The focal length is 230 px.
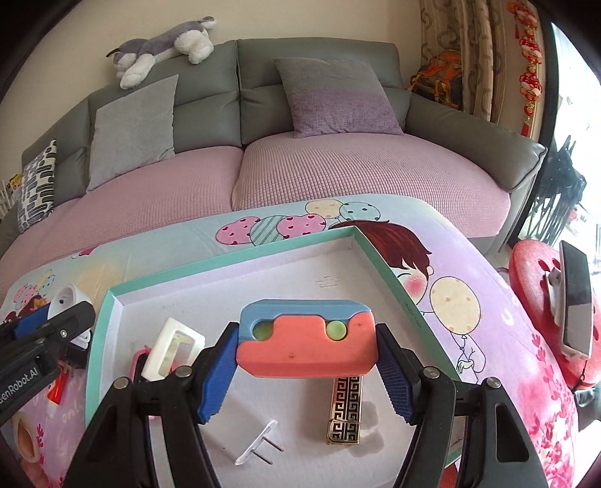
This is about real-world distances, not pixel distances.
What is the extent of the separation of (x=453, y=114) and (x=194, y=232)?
3.367ft

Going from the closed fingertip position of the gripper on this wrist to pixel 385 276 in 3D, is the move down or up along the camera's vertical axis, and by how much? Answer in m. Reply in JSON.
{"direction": "up", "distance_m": 0.026}

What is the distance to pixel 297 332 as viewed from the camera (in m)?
0.108

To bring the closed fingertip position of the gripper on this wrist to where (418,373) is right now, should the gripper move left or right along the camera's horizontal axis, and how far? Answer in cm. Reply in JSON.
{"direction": "right", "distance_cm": 4.2}

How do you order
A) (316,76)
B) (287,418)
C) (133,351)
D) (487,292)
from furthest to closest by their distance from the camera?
(316,76), (487,292), (133,351), (287,418)

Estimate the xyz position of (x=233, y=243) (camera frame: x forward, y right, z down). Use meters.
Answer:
(0.277, -0.089, -0.027)

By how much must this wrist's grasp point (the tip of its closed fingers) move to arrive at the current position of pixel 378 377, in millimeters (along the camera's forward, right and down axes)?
(25, 55, 49)

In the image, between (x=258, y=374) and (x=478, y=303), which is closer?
(x=258, y=374)

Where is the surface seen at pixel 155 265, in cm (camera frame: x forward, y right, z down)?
(25.4, -19.3, 0.1)

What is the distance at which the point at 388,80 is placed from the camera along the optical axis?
0.772 metres

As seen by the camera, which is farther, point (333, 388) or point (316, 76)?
point (316, 76)

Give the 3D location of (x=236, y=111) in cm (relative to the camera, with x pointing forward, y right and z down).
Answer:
(73.2, -26.7, -60.4)

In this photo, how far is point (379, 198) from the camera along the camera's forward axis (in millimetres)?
346

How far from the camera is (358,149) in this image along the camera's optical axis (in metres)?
0.530

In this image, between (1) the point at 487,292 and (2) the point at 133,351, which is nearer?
(2) the point at 133,351

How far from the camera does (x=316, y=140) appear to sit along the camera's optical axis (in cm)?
60.2

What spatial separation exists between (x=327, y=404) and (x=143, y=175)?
0.725 m

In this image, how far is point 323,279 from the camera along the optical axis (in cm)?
22.7

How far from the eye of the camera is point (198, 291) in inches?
8.71

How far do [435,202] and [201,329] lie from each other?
48.7cm

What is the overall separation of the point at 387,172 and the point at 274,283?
367 millimetres

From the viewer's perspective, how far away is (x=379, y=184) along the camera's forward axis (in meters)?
0.416

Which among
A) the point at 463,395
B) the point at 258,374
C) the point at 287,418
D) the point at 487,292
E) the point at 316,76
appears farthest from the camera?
the point at 316,76

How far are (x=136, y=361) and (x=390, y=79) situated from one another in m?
1.266

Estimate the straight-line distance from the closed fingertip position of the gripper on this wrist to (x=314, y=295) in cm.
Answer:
8.6

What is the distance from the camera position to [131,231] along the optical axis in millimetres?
355

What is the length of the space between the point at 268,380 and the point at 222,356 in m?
0.087
